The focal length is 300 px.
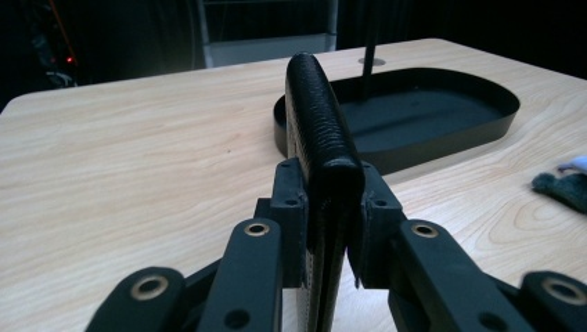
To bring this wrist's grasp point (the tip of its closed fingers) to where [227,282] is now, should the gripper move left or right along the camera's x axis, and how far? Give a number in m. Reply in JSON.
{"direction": "left", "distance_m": 0.022}

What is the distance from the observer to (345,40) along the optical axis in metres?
2.168

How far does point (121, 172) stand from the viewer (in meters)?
0.281

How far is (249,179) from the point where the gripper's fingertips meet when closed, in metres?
0.166

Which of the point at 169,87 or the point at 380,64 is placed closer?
the point at 169,87

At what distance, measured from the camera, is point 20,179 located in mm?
272

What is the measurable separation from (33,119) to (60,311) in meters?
0.297

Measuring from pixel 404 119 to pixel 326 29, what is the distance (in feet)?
5.663

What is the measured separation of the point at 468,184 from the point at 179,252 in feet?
0.811

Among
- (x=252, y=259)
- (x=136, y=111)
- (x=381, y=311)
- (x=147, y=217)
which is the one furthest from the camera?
(x=136, y=111)

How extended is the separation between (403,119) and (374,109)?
0.127 feet

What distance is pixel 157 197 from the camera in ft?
0.829

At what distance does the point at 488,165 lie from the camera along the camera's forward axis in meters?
0.292

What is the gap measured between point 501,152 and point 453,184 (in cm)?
8.8

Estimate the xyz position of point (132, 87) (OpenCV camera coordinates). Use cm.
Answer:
(-24.0, -11.7, 44.4)

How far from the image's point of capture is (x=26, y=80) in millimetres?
1332

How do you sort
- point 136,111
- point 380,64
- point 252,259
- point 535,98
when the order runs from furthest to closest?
point 380,64
point 535,98
point 136,111
point 252,259

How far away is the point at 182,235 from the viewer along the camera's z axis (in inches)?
8.64

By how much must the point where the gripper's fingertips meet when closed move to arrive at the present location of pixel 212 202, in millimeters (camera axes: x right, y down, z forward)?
(-77, 22, 134)

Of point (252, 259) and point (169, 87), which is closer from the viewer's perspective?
point (252, 259)

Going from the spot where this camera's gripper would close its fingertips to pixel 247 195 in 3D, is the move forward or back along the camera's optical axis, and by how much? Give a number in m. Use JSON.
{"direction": "forward", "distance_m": 0.142}

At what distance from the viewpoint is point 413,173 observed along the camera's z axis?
281mm

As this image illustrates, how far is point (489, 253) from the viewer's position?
0.682 ft

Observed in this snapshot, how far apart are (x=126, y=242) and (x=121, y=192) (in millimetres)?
61

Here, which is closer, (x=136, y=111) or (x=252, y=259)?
(x=252, y=259)

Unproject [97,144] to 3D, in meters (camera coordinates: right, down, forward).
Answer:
(-0.209, -0.023, 0.318)

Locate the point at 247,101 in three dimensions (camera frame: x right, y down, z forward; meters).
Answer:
(-0.063, -0.087, 0.406)
